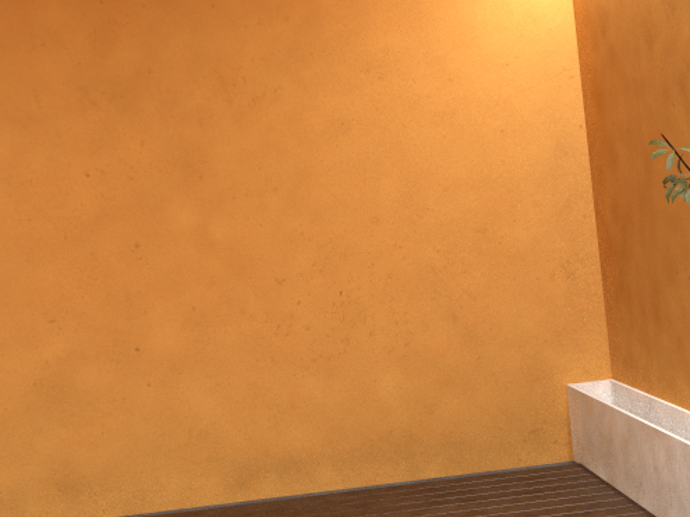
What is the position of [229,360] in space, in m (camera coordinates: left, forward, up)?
(0.59, 6.41, -0.52)

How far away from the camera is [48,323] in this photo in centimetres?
632

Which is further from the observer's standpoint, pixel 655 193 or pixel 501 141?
pixel 501 141

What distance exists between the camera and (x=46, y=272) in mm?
6314

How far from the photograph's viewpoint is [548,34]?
6501 mm

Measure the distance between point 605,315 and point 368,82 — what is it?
1.76 metres

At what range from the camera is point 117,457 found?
637 centimetres

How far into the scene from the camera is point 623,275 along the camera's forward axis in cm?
617

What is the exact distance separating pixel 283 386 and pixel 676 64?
8.56 feet

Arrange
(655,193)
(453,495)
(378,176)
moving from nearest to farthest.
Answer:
(655,193), (453,495), (378,176)

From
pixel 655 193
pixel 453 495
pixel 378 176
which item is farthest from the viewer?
pixel 378 176

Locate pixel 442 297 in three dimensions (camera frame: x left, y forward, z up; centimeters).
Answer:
(-51, 649, -20)

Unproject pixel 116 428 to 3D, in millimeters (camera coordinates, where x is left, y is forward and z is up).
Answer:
(1153, 6368, -853)

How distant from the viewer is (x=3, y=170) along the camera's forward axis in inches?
247

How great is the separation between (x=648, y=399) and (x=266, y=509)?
1921 millimetres

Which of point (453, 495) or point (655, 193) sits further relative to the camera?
point (453, 495)

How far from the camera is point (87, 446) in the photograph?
20.9 ft

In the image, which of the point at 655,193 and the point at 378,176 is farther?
the point at 378,176

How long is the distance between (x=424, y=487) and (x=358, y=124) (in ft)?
6.14

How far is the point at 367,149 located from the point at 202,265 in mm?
1038

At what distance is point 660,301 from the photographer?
5674mm

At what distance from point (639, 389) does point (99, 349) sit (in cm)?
271

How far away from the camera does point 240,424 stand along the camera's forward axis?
6.42 meters
